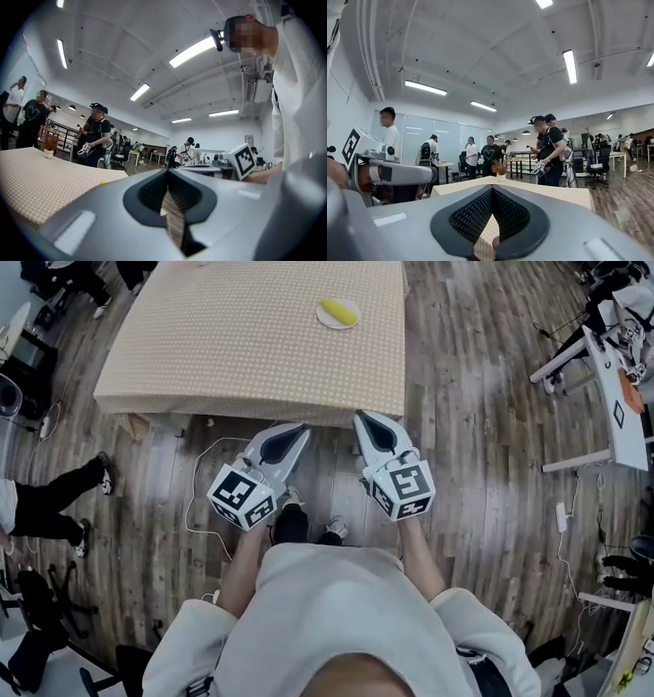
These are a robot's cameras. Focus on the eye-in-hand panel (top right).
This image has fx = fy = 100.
Input: Any idea how far the table at (x=558, y=194) is from the point at (x=518, y=123)?
Options: 21.5 ft | 33.9 ft | 13.7 ft
Output: 13.7 ft
Input: how far the point at (x=442, y=108) from the point at (x=416, y=129)
Options: 21.0 ft | 4.4 ft | 9.6 ft | 45.9 ft
Output: 4.4 ft
Input: Say the depth of the table at (x=558, y=194).
Options: 4.0 ft | 1.9 ft
Output: 1.9 ft
Input: How much distance lies between the point at (x=500, y=123) and the point at (x=540, y=106), point to point?
Options: 16.5 ft | 7.7 ft
Output: 7.7 ft
Input: How far away does the point at (x=498, y=75) sit from the point where this was shot?
Options: 24.0 ft | 7.2 ft | 16.0 ft | 10.7 ft
Output: 10.7 ft
Input: What distance separates the point at (x=416, y=129) from the camera?
Options: 9.8 ft | 6.3 ft | 23.8 ft | 15.3 ft
Output: 9.8 ft
Input: Which is more close to camera, the point at (x=500, y=123) or the point at (x=442, y=108)?
Options: the point at (x=500, y=123) | the point at (x=442, y=108)
Output: the point at (x=442, y=108)
